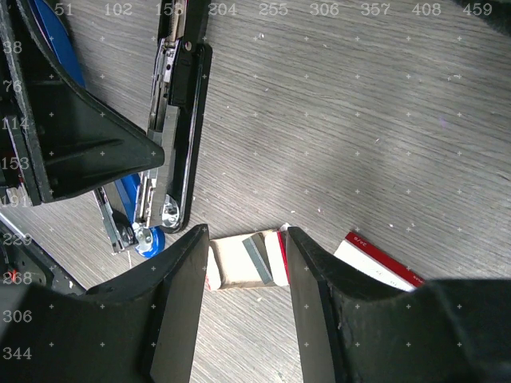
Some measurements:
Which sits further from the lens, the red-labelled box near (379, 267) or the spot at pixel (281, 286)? The spot at pixel (281, 286) sits farther back.
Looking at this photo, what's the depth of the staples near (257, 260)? Roughly 23 centimetres from the viewpoint.
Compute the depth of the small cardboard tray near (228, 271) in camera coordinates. It's about 25 centimetres away.
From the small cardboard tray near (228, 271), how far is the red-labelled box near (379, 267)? ~12 centimetres
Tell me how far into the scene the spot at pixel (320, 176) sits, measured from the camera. It's about 20 centimetres away.
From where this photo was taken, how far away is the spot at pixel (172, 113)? Looks like 22 centimetres.
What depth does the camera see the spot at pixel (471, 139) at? The camera is 16 centimetres from the spot at pixel (471, 139).
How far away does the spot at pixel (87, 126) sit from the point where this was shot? 18 centimetres or so.
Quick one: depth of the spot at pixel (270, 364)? 24 centimetres or so.
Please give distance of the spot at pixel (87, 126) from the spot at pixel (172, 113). Close to 6 centimetres.
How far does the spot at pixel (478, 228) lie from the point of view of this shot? 17 centimetres from the camera.
